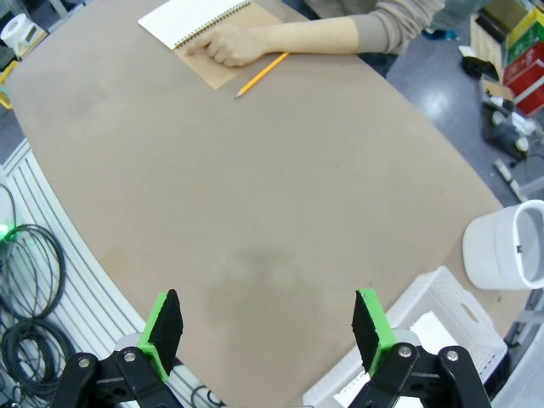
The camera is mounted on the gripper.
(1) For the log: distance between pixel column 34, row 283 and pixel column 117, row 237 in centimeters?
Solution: 35 cm
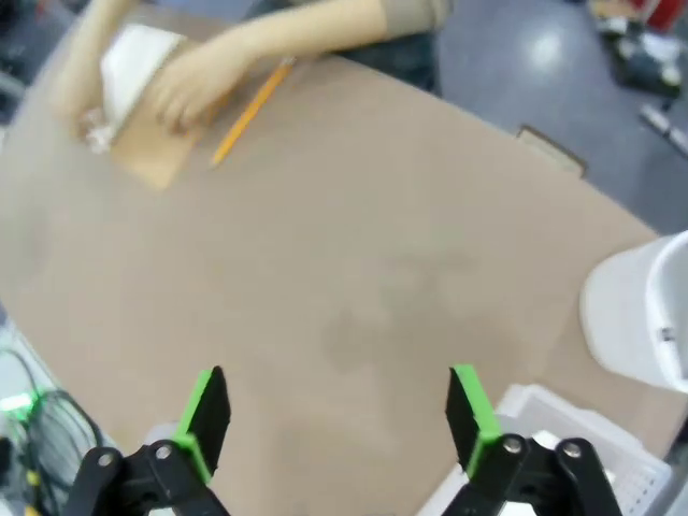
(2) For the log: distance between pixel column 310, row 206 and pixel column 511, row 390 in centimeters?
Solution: 29 cm
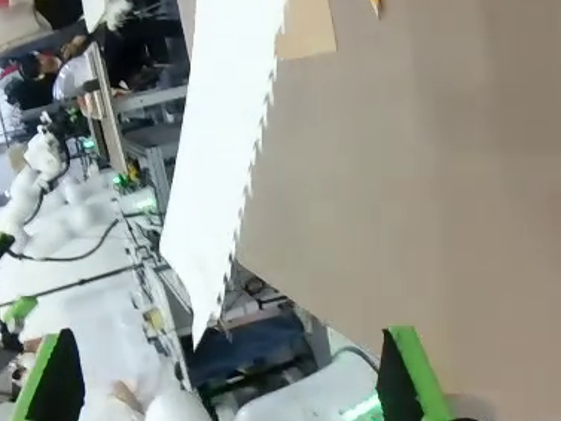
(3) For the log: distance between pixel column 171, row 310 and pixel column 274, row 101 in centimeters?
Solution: 214 cm
